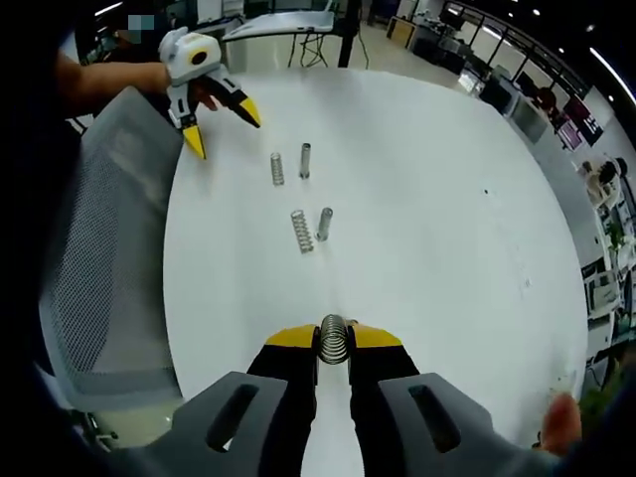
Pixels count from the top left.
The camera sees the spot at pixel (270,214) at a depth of 10 in.
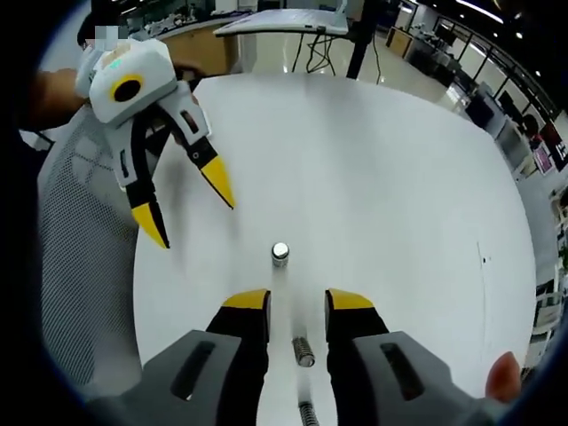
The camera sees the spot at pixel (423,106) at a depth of 15 in.
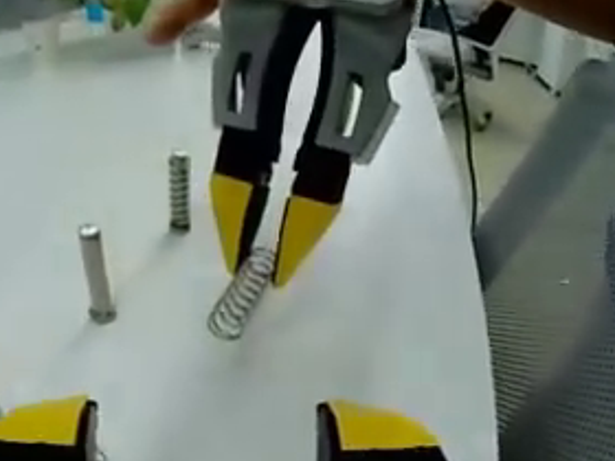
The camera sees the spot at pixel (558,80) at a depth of 164 in.
